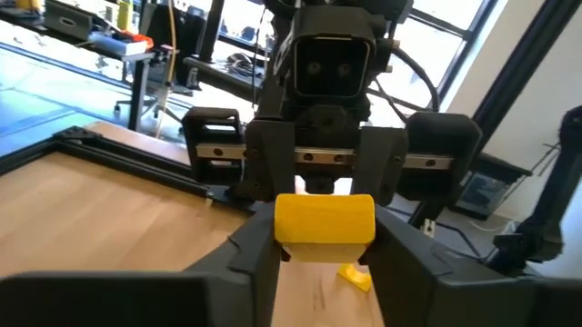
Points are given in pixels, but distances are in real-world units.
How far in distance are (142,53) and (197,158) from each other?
2.12 meters

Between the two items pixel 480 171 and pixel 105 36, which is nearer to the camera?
pixel 105 36

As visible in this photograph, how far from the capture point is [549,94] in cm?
270.0

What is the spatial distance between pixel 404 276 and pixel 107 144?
697mm

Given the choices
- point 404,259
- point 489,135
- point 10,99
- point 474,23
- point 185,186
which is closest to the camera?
point 404,259

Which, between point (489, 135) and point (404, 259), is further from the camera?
point (489, 135)

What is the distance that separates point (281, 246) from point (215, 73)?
103.5 centimetres

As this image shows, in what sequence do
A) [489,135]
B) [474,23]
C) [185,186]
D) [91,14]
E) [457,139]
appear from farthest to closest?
[474,23], [91,14], [185,186], [489,135], [457,139]

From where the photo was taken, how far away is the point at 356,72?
182mm

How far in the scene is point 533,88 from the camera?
269.7 cm

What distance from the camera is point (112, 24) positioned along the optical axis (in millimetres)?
1761

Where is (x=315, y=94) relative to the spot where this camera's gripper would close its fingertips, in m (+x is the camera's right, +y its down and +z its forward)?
(0.004, -0.066, 0.084)

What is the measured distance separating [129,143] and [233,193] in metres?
0.28

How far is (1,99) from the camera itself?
242.4cm

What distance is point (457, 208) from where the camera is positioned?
3.51 meters

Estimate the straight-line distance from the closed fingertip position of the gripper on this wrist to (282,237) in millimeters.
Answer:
28

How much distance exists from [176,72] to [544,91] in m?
3.36

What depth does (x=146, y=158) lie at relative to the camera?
62.5 cm

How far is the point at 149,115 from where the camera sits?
2671mm

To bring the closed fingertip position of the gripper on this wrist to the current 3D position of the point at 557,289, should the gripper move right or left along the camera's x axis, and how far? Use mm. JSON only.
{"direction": "right", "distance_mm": 21}

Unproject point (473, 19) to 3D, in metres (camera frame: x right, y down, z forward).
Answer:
(1.889, -1.549, 3.059)

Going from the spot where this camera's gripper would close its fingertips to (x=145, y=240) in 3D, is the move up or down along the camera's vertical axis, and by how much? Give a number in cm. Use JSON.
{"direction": "down", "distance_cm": 9.6}

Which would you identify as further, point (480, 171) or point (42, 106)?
point (480, 171)

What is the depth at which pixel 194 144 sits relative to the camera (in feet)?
0.68

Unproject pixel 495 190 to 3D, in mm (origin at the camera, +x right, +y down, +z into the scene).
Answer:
(2288, 271, 3310)

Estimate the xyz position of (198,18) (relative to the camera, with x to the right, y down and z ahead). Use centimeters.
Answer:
(-82.4, -128.2, 252.7)

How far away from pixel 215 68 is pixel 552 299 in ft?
3.62
